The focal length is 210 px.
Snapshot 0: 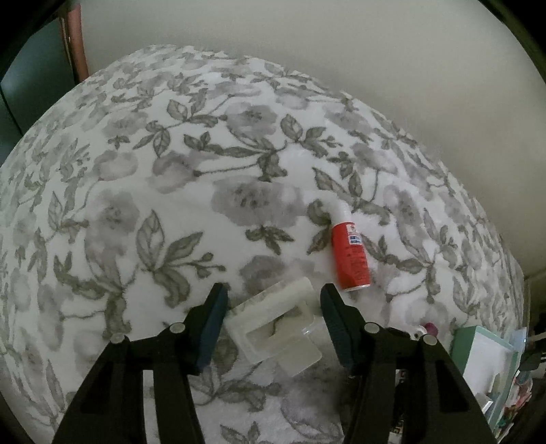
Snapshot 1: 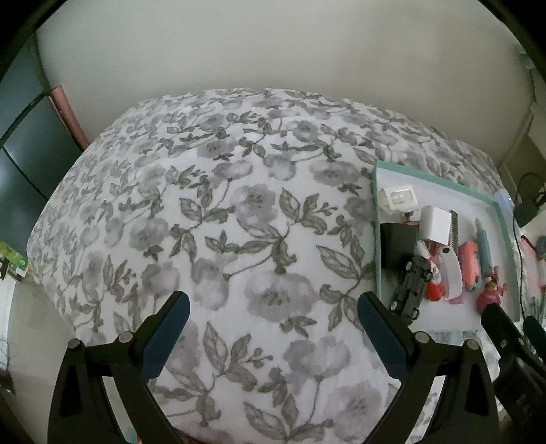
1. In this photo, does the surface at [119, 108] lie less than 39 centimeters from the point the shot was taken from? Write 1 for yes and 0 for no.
0
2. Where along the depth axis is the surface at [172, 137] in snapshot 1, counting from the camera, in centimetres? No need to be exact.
40 centimeters
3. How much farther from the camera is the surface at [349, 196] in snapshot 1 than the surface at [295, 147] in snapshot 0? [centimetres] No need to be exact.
7 centimeters
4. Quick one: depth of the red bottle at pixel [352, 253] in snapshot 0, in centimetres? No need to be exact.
15 centimeters
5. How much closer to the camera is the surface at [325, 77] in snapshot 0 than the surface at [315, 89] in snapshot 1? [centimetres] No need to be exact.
16 centimeters
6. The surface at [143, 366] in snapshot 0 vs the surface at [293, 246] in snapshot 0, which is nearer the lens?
The surface at [143, 366] in snapshot 0
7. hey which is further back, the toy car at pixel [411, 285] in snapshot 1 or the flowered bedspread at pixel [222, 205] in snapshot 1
The flowered bedspread
